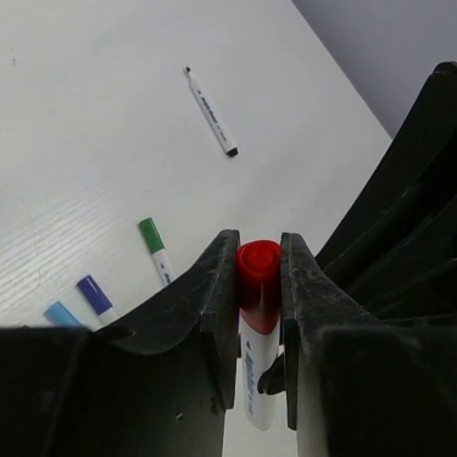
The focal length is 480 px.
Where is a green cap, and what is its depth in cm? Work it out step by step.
Pixel: (148, 228)
Endpoints: (144, 220), (157, 250)
Span in pixels = √((157 - 144)² + (250 - 220)²) = 33 px
True span ≈ 2.8 cm
Depth = focal length · true span / span in pixels = 480 · 2.8 / 33 = 40.7 cm
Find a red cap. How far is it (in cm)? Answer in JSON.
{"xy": [258, 256], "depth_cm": 12.2}
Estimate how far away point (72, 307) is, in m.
0.348
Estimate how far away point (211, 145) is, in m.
0.502
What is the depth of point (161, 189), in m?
0.440
